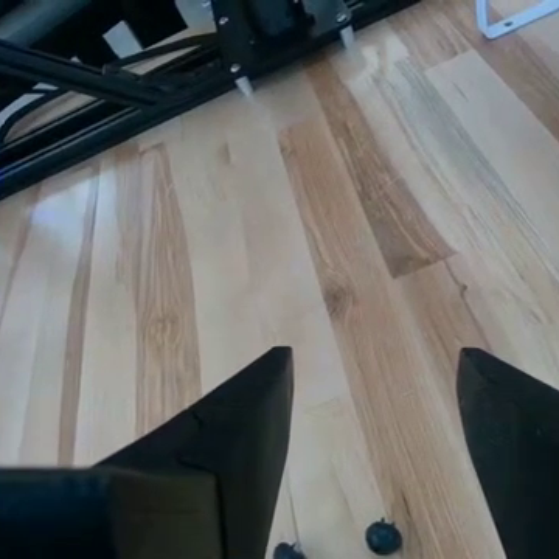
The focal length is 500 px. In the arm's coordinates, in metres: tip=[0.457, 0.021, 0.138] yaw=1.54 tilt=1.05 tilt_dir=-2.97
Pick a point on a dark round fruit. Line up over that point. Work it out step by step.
Dark round fruit: at (381, 528)
Where the gripper would land: (467, 516)
Offset right in the image: about -0.036 m
Offset up in the image: about -0.005 m
Image right, in the arm's axes = (cos(yaw), sin(yaw)) = (cos(1.54), sin(1.54)) = (0.031, 1.000)
Image up, in the arm's axes = (-sin(yaw), cos(yaw)) = (-1.000, 0.031)
Move = offset right * image right + offset up * image up = -0.036 * (0.031, 1.000) + (-0.005) * (-1.000, 0.031) = (0.004, -0.036) m
New position = tip + move = (0.457, 0.021) + (0.004, -0.036) = (0.461, -0.015) m
Distance to move = sqrt(0.004^2 + (-0.036)^2) = 0.036 m
Already lined up (within 0.02 m)? 0.036 >= 0.02, so no
